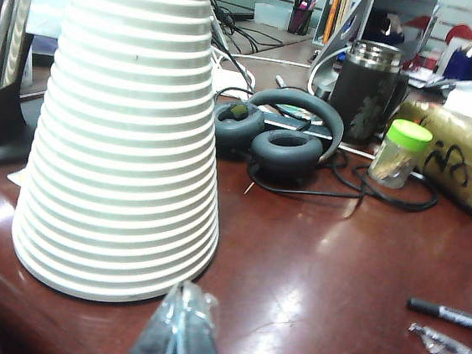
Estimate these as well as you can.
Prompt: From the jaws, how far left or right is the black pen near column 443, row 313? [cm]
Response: 19.2 cm right

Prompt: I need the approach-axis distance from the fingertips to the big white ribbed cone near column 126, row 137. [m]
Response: 0.146 m

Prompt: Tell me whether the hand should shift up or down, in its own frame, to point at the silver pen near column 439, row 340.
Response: down

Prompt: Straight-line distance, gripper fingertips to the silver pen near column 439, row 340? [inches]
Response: 11.2 in

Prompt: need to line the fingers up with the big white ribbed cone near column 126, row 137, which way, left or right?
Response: left

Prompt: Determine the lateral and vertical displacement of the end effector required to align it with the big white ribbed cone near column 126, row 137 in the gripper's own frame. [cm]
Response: 4.8 cm left, 2.6 cm down

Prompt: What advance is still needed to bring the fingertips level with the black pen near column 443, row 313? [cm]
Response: 14.4 cm

